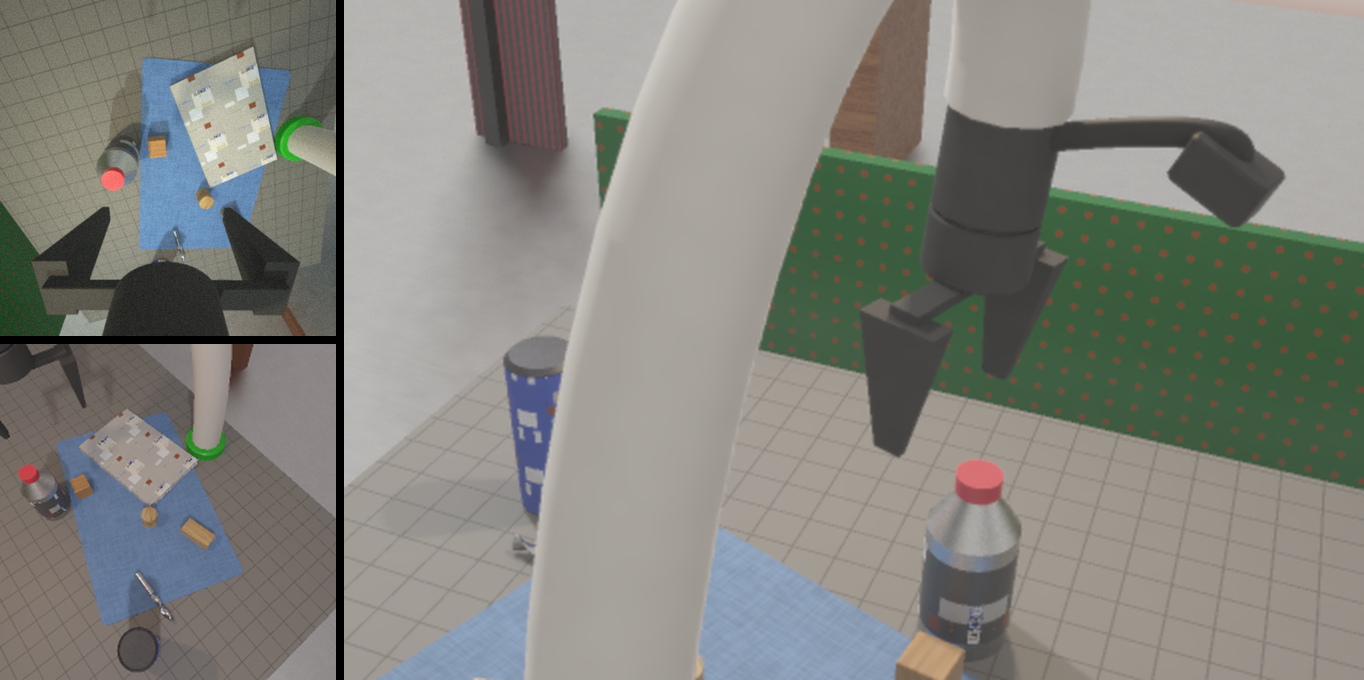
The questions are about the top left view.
Q1. How far do I need to slide sideways to line up with the drill bit?
A1. Right by 0.027 m

Q2. What planar move lines the claw up with the cube at 156,146, no forward motion?
A2. Left by 0.018 m and up by 0.021 m

Q3. The gripper should point straight at the bottle. How far must it move in each in-plane direction?
A3. Left by 0.068 m and up by 0.017 m

Q4. need to line up on the book, how much each way
A4. Right by 0.112 m and up by 0.069 m

Q5. Along the gripper's forward direction, how far do the fingertips have left to the bottle?
A5. 0.103 m

Q6. Using the camera on the wrist, should the hand be nudged up or down to point right at the drill bit?
A6. Down

